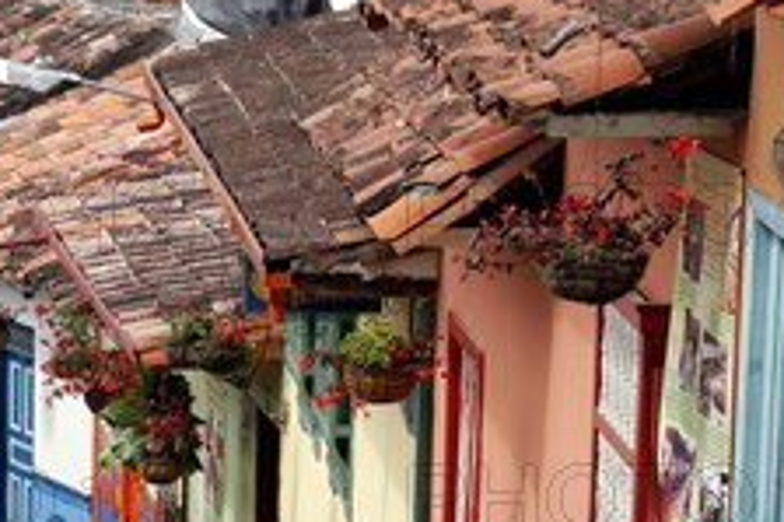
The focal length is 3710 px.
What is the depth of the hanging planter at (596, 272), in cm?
1171.1
